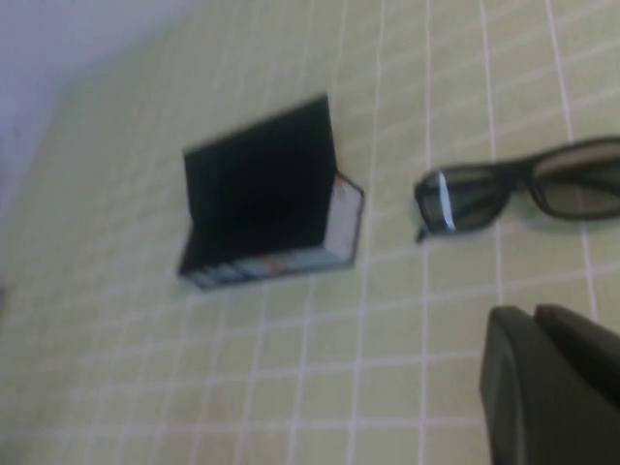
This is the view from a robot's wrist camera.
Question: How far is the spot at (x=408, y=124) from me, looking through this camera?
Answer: 49.5 centimetres

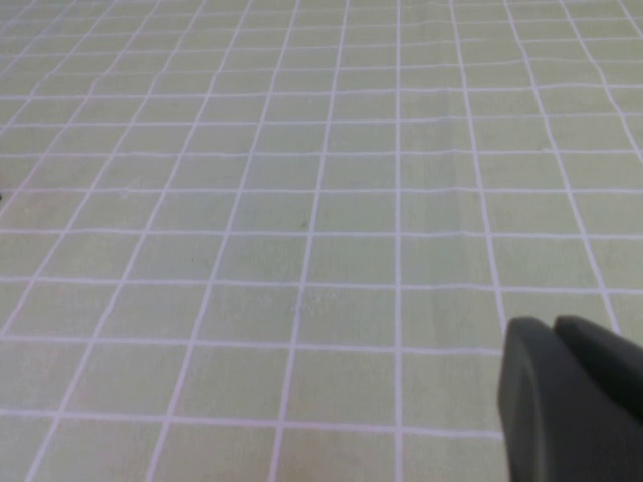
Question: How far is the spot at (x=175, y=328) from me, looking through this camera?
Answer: 29.9 centimetres

